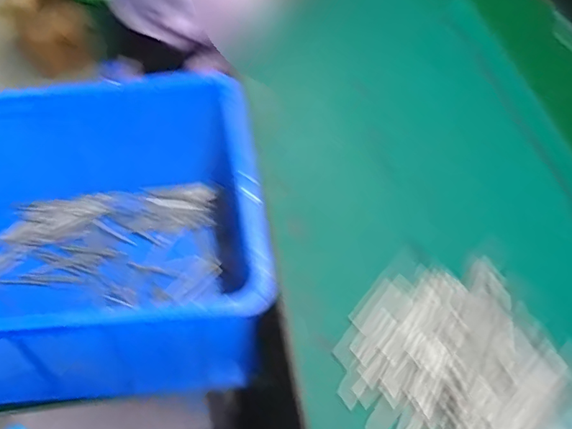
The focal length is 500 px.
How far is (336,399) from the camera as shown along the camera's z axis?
47.1 cm

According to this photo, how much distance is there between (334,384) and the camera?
0.478 metres

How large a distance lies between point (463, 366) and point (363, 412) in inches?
4.08

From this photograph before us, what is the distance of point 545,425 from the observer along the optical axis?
0.472 meters

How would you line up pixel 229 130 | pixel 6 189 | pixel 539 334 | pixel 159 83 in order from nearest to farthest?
pixel 539 334, pixel 229 130, pixel 159 83, pixel 6 189

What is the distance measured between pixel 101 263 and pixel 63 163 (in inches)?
7.79

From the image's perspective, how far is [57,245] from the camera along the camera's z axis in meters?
0.849

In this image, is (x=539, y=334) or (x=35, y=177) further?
(x=35, y=177)

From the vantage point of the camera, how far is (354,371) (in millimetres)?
487

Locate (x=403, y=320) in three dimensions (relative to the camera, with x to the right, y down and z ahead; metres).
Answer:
(0.113, 0.107, 0.523)

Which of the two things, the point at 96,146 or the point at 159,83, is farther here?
the point at 96,146

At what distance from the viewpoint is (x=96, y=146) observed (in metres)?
0.871

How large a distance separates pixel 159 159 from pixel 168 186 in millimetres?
53

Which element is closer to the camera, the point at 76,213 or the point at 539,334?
the point at 539,334

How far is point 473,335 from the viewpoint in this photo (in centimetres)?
51.3

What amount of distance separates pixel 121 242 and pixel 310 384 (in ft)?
1.692

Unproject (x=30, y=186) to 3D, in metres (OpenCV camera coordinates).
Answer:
(-0.474, -0.054, 0.878)

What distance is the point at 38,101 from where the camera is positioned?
784 mm

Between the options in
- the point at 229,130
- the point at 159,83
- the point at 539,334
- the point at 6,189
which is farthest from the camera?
the point at 6,189

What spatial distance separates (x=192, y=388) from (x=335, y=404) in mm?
330

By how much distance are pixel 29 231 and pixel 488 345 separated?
0.747 meters

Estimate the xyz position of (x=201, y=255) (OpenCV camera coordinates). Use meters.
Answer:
(-0.148, 0.070, 0.847)

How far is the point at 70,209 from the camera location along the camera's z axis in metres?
0.897
